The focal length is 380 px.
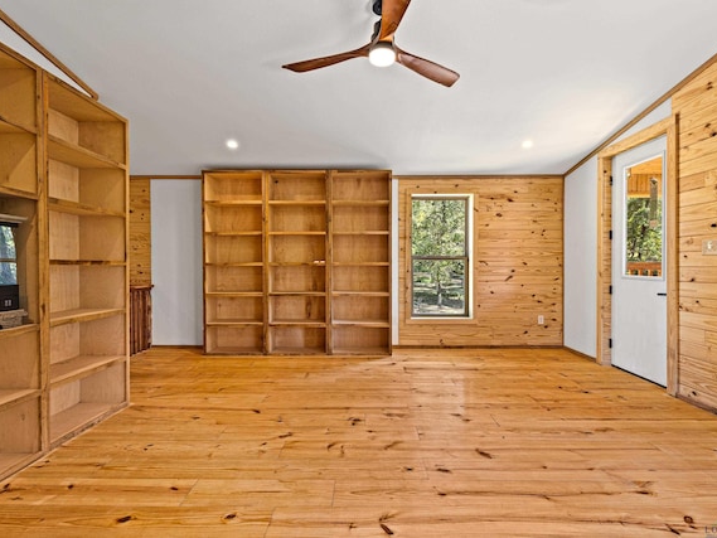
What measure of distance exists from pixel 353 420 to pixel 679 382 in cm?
274

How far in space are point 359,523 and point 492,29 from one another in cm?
308

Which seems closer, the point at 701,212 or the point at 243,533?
the point at 243,533

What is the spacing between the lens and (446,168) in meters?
4.79

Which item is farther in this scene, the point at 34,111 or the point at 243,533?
the point at 34,111

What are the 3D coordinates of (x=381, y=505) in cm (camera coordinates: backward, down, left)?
(-174, 109, -10)

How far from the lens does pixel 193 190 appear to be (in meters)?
4.96

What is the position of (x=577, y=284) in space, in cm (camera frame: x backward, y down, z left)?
(-465, 19, -270)

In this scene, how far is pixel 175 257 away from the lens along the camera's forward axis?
16.3 ft

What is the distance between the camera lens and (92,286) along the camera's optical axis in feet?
9.49

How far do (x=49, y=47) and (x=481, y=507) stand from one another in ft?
13.5

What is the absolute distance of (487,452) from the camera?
2.21 metres

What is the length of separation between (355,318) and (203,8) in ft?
11.7

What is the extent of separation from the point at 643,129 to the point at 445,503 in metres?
3.79

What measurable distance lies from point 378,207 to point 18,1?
3.59 meters

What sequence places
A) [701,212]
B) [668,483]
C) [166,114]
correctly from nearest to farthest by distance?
[668,483]
[701,212]
[166,114]

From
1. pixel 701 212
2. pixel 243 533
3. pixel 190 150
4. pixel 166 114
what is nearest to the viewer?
pixel 243 533

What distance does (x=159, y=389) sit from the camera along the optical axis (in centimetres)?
337

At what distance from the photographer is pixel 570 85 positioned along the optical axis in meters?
3.17

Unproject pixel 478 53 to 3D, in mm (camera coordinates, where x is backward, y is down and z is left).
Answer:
(-2851, -1627, -903)

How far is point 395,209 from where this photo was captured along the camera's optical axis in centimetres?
496

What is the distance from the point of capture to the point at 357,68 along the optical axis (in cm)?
304

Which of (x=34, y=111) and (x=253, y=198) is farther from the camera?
(x=253, y=198)
